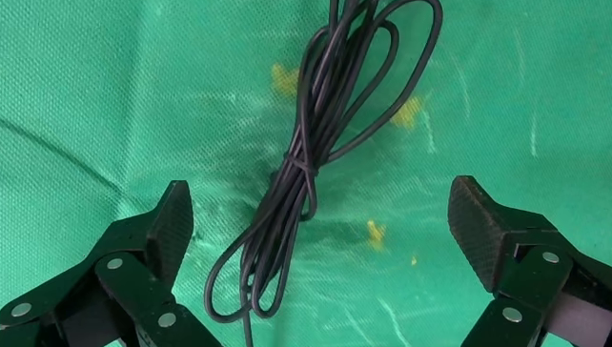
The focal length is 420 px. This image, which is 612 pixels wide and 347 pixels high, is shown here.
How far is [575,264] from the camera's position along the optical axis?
0.341 feet

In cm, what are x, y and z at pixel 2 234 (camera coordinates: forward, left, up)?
(15.2, 11.4, -2.3)

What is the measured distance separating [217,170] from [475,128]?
0.118 metres

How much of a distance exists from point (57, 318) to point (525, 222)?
121 millimetres

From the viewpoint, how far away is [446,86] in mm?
183

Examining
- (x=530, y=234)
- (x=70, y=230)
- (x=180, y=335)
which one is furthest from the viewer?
(x=70, y=230)

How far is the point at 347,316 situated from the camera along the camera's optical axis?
20.6 cm

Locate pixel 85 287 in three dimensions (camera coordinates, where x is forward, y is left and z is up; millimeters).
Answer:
(97, 52, -27)

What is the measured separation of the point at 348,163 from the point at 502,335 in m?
0.111

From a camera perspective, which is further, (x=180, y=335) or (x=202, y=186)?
(x=202, y=186)

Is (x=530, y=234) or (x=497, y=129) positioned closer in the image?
(x=530, y=234)

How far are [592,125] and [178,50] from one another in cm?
20.1

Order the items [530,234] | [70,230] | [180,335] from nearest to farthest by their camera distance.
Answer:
[180,335], [530,234], [70,230]

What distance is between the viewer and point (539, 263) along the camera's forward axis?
99 millimetres

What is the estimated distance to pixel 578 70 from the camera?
0.199m

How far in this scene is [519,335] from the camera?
77 millimetres

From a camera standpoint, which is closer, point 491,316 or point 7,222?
point 491,316

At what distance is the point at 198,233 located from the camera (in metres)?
0.173

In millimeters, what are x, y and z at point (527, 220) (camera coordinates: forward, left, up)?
(120, -63, -13)

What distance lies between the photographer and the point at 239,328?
0.628 ft

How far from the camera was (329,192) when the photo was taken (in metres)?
0.183

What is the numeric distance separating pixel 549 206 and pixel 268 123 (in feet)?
0.513
